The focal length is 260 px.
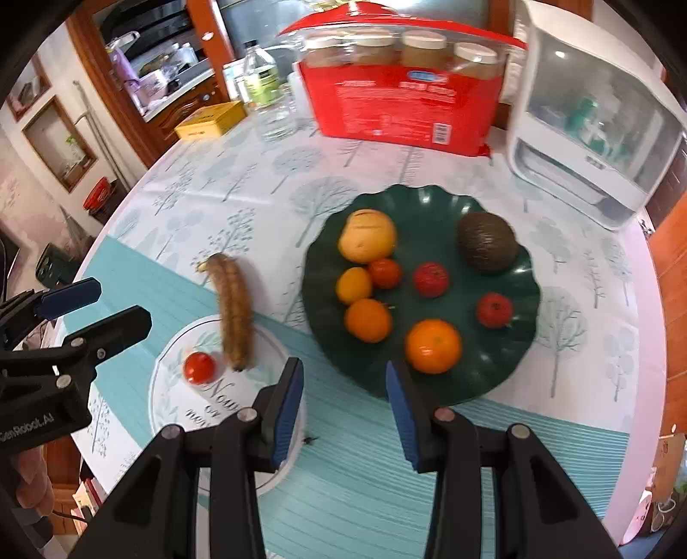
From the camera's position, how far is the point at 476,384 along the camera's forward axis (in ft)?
0.627

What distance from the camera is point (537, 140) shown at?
234 mm

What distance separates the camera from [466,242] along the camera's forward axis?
0.754 ft

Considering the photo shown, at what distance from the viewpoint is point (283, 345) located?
0.253 m

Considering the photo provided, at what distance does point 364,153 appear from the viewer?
36.9 centimetres

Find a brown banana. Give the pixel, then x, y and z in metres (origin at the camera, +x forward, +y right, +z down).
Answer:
(233, 317), at (0.237, -0.107, 0.021)

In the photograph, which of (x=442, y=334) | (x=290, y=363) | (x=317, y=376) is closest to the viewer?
(x=290, y=363)

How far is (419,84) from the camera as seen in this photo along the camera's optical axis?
25.3cm

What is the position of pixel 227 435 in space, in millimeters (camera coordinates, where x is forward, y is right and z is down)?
(65, -35, 42)

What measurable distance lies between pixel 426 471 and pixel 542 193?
42.7 cm

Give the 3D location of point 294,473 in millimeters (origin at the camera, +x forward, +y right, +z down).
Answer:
(198, -46, 162)

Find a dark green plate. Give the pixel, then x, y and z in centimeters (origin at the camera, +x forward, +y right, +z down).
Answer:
(434, 206), at (28.5, 10.6, -10.5)

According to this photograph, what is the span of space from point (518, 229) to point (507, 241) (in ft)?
0.340

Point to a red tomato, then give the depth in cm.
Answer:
(199, 366), 22.8 cm

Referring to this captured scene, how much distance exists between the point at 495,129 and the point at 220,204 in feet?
1.755

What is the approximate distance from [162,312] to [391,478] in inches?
13.04

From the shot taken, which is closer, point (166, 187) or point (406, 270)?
point (406, 270)

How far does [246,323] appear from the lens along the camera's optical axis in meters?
0.242

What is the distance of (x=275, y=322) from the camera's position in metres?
0.265

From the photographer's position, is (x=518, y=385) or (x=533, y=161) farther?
(x=533, y=161)
